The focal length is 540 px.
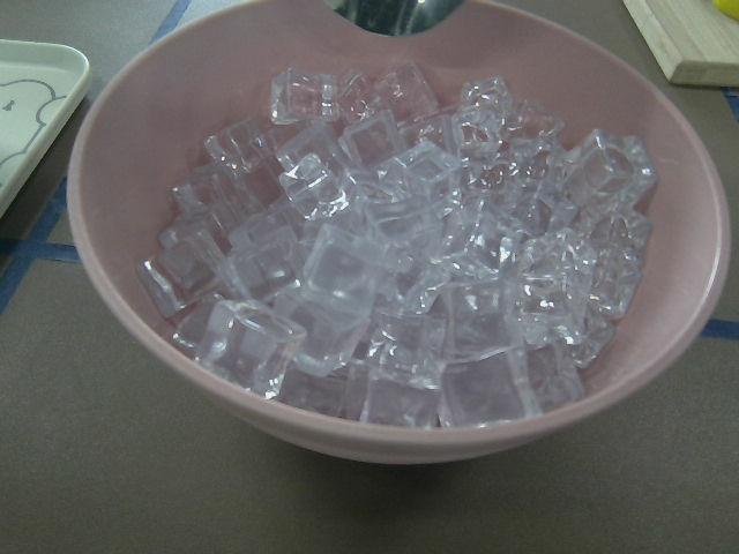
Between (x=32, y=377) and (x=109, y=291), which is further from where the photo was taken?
(x=32, y=377)

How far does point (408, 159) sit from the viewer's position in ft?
0.70

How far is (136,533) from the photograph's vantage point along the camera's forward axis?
0.18 metres

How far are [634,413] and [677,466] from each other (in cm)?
2.4

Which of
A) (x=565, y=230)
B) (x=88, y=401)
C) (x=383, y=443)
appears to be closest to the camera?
(x=383, y=443)

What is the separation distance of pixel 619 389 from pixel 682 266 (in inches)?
2.66

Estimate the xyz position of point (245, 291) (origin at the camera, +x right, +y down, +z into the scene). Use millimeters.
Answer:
(-42, 4, 180)

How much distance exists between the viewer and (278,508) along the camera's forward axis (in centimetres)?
19.3

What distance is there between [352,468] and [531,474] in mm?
68

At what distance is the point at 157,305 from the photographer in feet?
0.55

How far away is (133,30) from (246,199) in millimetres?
241

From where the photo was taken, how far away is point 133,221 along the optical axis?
0.18 meters

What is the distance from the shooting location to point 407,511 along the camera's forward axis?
0.638ft

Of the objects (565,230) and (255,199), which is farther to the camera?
(255,199)

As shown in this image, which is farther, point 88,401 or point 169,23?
point 169,23

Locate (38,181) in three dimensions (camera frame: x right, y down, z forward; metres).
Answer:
(-0.174, -0.052, 0.281)

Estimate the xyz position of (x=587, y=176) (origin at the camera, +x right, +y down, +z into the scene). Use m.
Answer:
(0.081, -0.039, 0.202)

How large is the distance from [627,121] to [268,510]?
196 mm

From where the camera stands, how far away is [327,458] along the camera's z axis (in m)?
0.20

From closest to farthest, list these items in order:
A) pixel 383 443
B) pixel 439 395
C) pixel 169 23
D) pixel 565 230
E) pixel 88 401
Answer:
pixel 383 443, pixel 439 395, pixel 565 230, pixel 88 401, pixel 169 23

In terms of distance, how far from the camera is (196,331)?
15.9 cm

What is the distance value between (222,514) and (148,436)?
0.04 meters

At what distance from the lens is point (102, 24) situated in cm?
37.2
